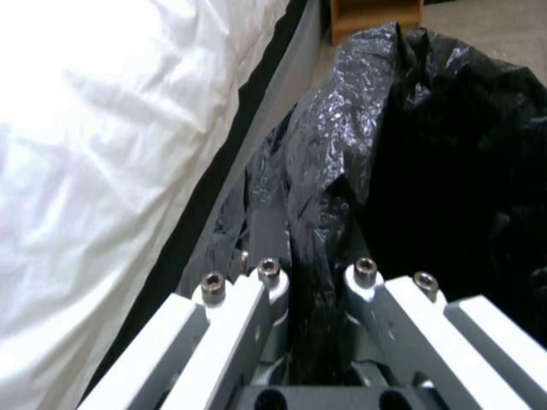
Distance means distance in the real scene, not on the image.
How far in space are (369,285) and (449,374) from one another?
32mm

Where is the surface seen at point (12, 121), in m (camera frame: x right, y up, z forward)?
(-0.229, 0.055, 0.244)

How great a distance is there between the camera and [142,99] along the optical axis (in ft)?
1.143

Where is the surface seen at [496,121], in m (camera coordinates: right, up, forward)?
(0.130, 0.036, 0.159)

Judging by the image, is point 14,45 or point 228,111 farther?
point 228,111

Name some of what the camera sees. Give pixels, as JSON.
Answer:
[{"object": "black bag", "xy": [319, 187]}]

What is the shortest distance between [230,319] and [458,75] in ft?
0.509

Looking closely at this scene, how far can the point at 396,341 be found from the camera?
0.079 metres

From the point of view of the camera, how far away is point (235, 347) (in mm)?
69

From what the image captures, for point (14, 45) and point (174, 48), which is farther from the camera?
point (174, 48)

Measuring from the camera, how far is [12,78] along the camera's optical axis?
0.819 ft

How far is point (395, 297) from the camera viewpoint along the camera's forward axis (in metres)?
0.079

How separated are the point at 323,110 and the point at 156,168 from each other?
304 mm

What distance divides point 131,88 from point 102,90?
0.118ft

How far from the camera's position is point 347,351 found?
97 mm

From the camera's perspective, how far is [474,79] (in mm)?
151

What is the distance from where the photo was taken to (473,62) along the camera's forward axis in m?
0.147

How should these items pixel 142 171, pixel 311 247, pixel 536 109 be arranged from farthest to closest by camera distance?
pixel 142 171
pixel 536 109
pixel 311 247
